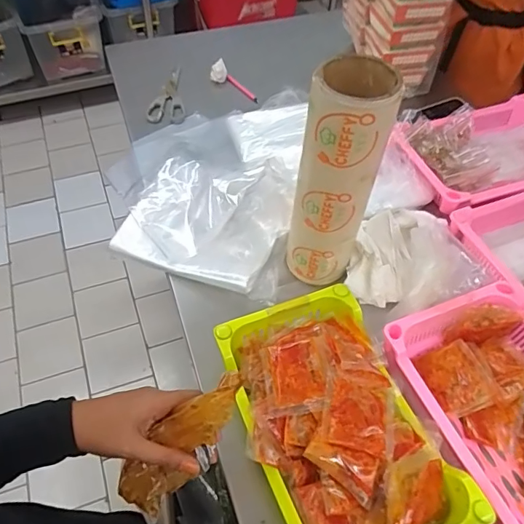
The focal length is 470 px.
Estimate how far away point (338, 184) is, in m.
0.533
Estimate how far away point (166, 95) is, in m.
0.920
